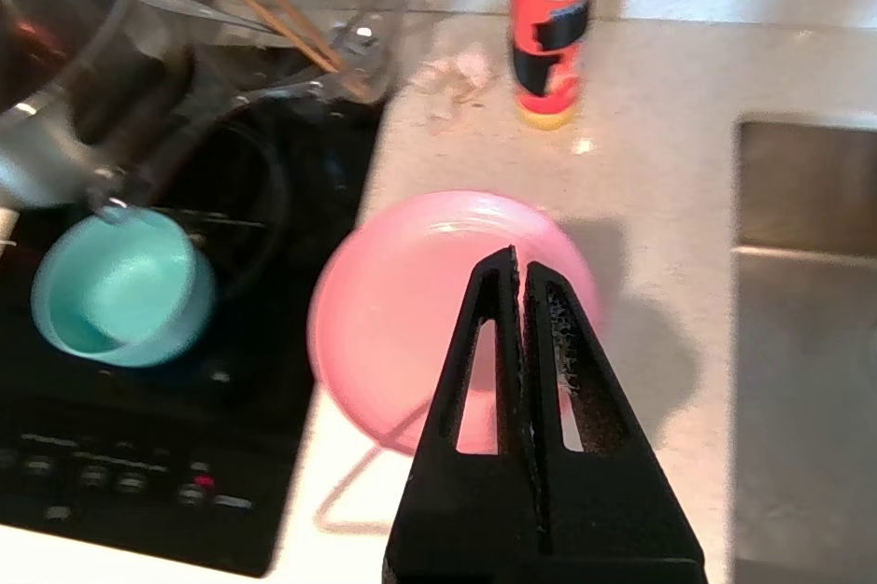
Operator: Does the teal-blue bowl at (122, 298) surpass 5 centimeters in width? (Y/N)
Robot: Y
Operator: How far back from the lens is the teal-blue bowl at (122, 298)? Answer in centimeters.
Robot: Approx. 46.6 centimeters
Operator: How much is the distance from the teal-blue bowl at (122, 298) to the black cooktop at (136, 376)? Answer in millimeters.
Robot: Approx. 62 millimeters
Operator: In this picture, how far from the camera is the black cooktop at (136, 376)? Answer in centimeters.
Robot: Approx. 45.8 centimeters
